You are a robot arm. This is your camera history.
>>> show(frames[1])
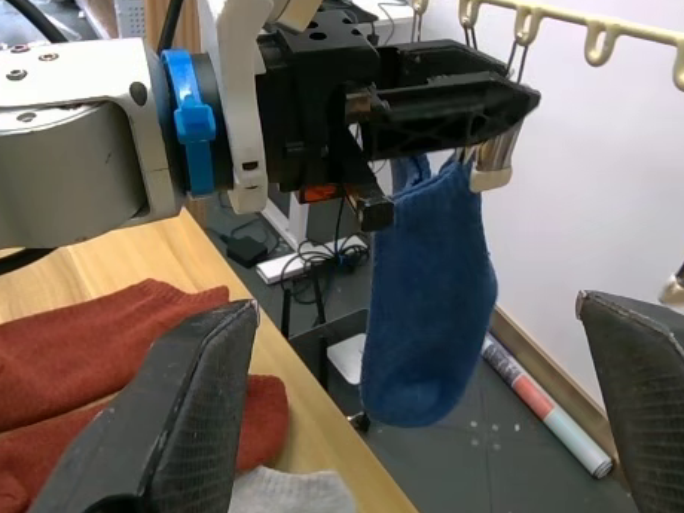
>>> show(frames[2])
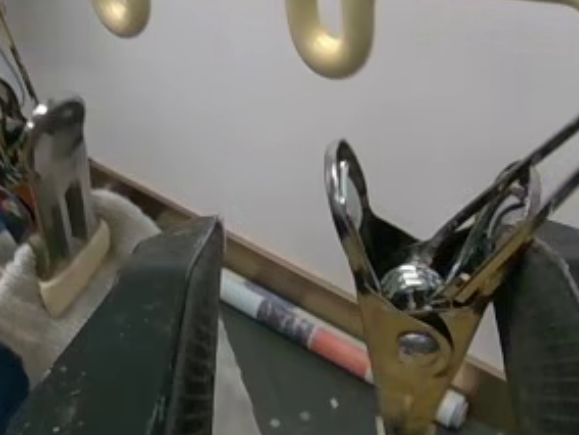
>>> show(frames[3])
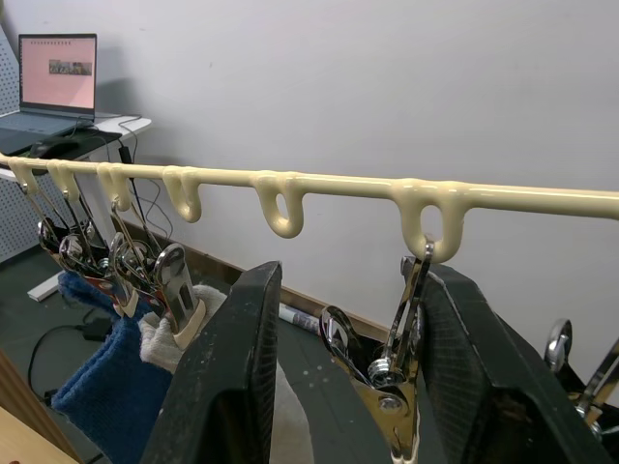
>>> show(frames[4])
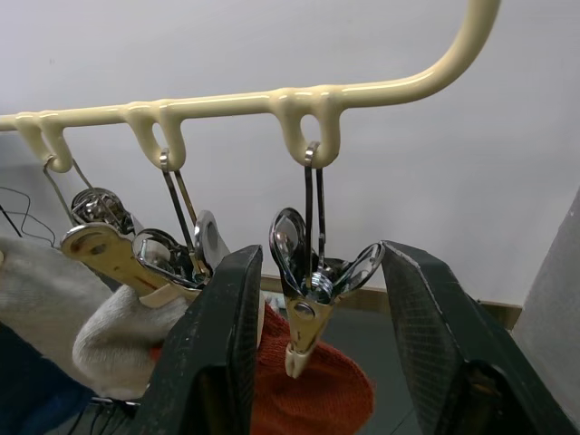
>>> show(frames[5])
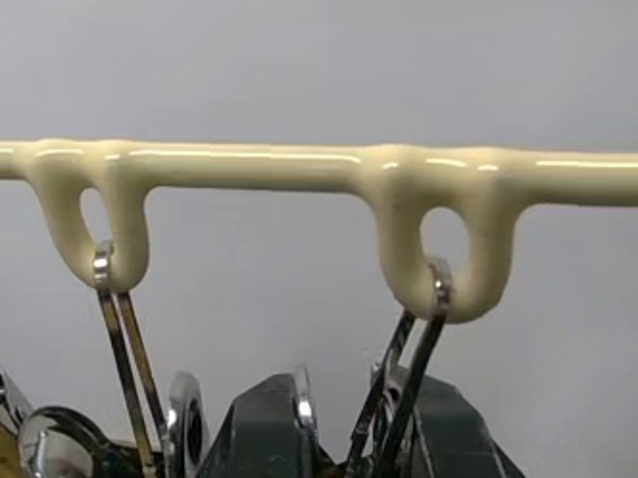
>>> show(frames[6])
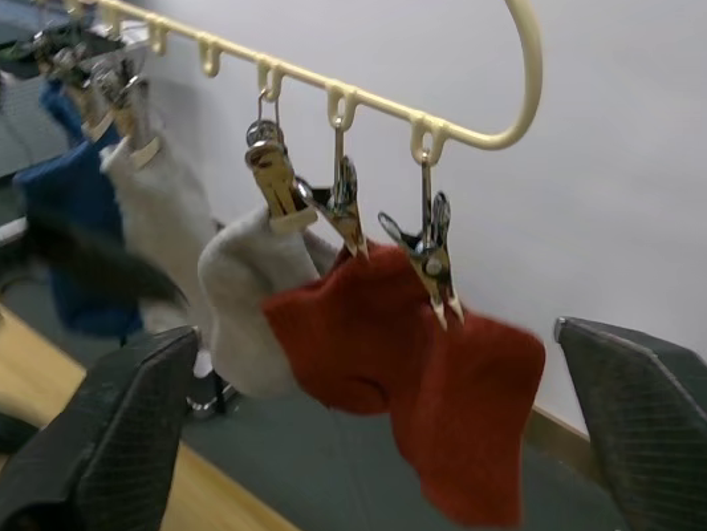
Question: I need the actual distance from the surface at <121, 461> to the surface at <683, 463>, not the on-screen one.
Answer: 7.5 cm

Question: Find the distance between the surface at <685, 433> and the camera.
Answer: 6.9 cm

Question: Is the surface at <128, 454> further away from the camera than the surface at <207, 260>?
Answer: No

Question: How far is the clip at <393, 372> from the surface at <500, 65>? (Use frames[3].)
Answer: 71.0 cm

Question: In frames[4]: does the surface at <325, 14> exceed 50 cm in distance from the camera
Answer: Yes

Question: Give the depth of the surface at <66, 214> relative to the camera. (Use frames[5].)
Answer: 8.9 cm

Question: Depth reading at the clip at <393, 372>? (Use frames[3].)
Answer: 9.2 cm

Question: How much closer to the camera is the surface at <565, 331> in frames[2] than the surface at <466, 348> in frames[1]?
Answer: 27.4 cm

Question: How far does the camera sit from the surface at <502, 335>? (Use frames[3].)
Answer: 6.6 cm

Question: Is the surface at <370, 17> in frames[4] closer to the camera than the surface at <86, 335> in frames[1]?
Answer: No

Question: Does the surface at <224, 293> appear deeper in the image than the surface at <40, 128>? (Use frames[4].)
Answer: No

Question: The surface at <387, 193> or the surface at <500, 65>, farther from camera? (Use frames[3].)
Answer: The surface at <500, 65>

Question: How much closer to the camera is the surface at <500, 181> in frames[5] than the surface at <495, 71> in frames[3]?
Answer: 57.9 cm

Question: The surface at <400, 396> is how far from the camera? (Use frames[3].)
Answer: 9.6 cm

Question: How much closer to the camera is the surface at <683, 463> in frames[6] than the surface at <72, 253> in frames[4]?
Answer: 4.5 cm

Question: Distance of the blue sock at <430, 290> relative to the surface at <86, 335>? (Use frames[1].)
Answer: 23.5 cm

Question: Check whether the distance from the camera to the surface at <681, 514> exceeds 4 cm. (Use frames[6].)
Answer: Yes

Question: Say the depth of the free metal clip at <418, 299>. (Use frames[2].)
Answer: 9.8 cm

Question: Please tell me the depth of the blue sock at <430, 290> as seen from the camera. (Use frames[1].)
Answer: 32.3 cm

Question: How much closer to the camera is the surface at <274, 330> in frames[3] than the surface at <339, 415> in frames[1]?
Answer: 29.7 cm

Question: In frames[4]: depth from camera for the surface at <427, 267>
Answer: 7.9 cm

